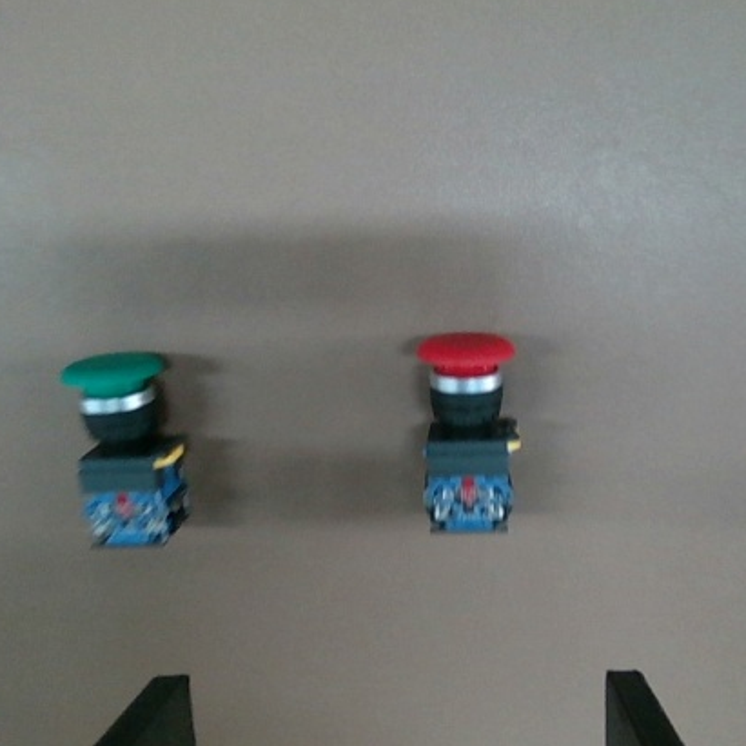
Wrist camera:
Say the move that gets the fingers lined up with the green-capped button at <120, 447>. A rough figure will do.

127 millimeters left, 36 millimeters up

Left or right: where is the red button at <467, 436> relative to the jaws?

right

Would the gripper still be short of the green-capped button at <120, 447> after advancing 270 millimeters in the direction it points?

no

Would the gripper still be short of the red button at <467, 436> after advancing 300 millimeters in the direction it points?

no

